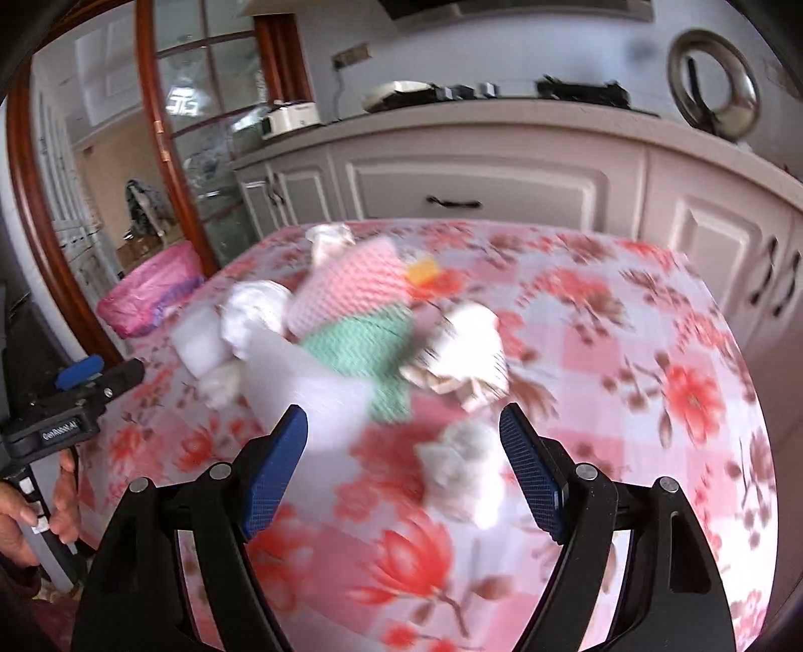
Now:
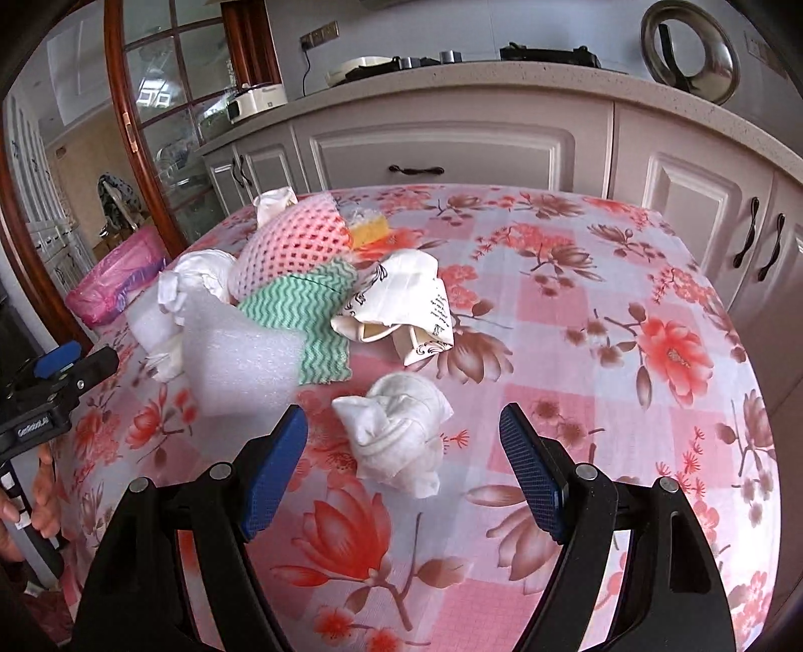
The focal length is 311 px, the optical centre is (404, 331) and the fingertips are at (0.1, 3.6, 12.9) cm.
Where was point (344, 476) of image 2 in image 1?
[411, 508]
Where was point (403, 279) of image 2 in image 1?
[470, 335]
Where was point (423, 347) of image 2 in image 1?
[482, 395]
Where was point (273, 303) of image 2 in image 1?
[337, 343]
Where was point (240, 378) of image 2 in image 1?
[318, 421]
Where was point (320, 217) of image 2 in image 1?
[381, 262]
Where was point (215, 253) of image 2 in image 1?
[270, 285]
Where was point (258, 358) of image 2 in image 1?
[334, 402]
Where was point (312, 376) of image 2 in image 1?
[378, 417]
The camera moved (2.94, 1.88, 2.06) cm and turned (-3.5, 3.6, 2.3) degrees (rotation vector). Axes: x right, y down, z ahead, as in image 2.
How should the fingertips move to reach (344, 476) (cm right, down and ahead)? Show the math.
Same point in image 1: (411, 508)
Lens distortion: too large to triangulate
Estimated depth ≈ 15.0 cm
Right of the camera ≈ -3.2 cm
Down from the camera ≈ 7.7 cm
Offset = (right, down, depth) - fingertips = (-3.2, 7.7, 15.0) - (0.1, 3.6, 12.9) = (-3.3, 4.1, 2.1) cm
Is that point where the fingertips would close? no
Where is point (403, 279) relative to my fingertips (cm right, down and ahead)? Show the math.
Same point in image 1: (470, 335)
Lens distortion: small
Corrected for the turn = (470, 335) rotated by (3.5, -3.6, -2.3) degrees = (450, 314)
Shift in x = 450 - 403 = 47 px
Pixels from centre = 450 - 404 = 46 px
Depth = (focal length * move right - pixels from centre * move ahead) / shift = (311 * 2.94 - 46 * 2.06) / 47 = (914.34 - 94.76) / 47 = 819.58 / 47 = 17.4 cm
Right of the camera = (x - centre x) * depth / focal length = (403 - 404) * 17.4 / 311 = -0.1 cm
Down from the camera = (y - centre y) * depth / focal length = (279 - 331) * 17.4 / 311 = -2.9 cm
Offset = (right, down, depth) - fingertips = (-0.1, -2.9, 17.4) - (0.1, 3.6, 12.9) = (-0.2, -6.5, 4.5) cm
Is that point where the fingertips would close? no
